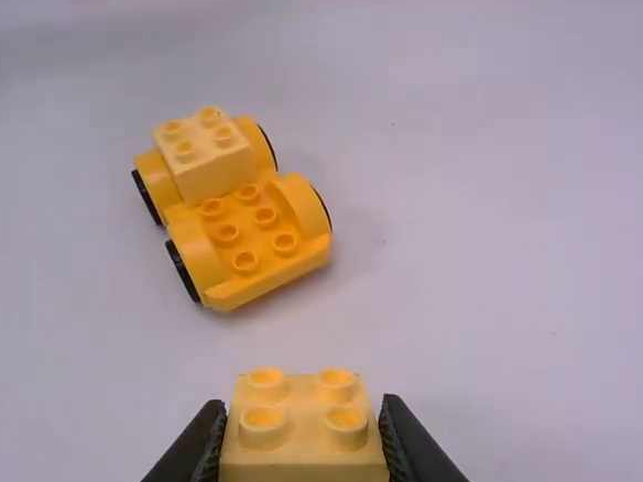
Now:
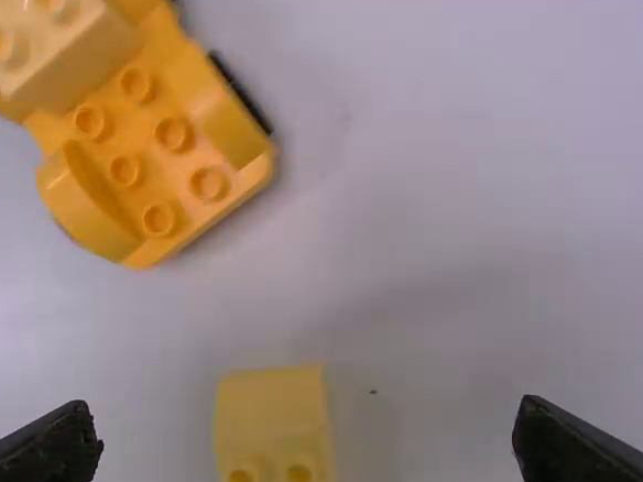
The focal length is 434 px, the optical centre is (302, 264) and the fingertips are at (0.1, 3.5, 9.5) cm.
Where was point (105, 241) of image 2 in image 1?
[205, 270]
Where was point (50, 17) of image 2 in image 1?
[217, 143]
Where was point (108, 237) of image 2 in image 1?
[208, 267]
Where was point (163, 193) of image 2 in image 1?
[251, 248]
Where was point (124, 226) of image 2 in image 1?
[222, 260]
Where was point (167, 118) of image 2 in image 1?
[264, 208]
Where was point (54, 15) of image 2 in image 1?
[219, 143]
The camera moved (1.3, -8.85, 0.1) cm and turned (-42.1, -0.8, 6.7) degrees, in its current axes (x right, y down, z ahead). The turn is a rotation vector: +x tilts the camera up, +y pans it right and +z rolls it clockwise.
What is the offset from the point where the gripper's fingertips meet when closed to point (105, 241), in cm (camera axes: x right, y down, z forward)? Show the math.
Same point in image 1: (205, 270)
Lens distortion: small
Without the rotation = (205, 270) rotated by (42.1, 0.8, -6.7) degrees = (161, -98)
Shift in y = -98 − 241 = -339 px
Pixels from centre = -98 − 264 = -362 px
Depth = (focal length × move down − pixels from centre × move ahead) ÷ shift = (434 × (-8.85) − (-362) × 0.1) ÷ (-339) = (-3840.9 − (-36.2)) ÷ (-339) = -3804.7 ÷ (-339) = 11.2 cm
Right of the camera = (x − centre x) × depth ÷ focal length = (105 − 302) × 11.2 ÷ 434 = -5.1 cm
Down from the camera = (y − centre y) × depth ÷ focal length = (241 − 264) × 11.2 ÷ 434 = -0.6 cm
Offset = (right, down, depth) − fingertips = (-5.1, -0.6, 11.2) − (0.1, 3.5, 9.5) = (-5.2, -4.1, 1.7) cm
Would the fingertips close on that exact spot? no
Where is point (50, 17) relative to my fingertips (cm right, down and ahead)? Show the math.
Same point in image 1: (217, 143)
Lens distortion: small
Without the rotation = (217, 143) rotated by (42.1, 0.8, -6.7) degrees = (107, -391)
Shift in y = -391 − 17 = -408 px
Pixels from centre = -391 − 264 = -655 px
Depth = (focal length × move down − pixels from centre × move ahead) ÷ shift = (434 × (-8.85) − (-655) × 0.1) ÷ (-408) = (-3840.9 − (-65.5)) ÷ (-408) = -3775.4 ÷ (-408) = 9.3 cm
Right of the camera = (x − centre x) × depth ÷ focal length = (50 − 302) × 9.3 ÷ 434 = -5.4 cm
Down from the camera = (y − centre y) × depth ÷ focal length = (17 − 264) × 9.3 ÷ 434 = -5.3 cm
Offset = (right, down, depth) − fingertips = (-5.4, -5.3, 9.3) − (0.1, 3.5, 9.5) = (-5.5, -8.8, -0.2) cm
Would the fingertips close on that exact spot? no
